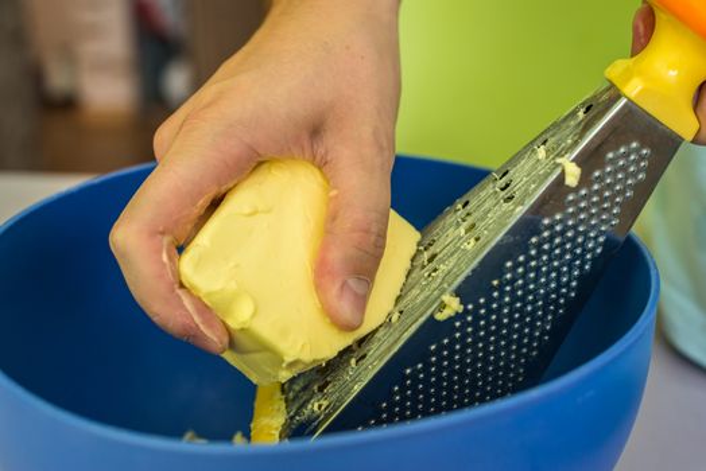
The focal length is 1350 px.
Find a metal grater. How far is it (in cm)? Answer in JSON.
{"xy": [497, 276], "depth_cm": 48.8}
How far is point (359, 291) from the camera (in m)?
0.495
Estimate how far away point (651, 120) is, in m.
0.478
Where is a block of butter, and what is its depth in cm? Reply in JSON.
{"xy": [282, 272], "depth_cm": 48.5}
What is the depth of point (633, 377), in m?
0.454
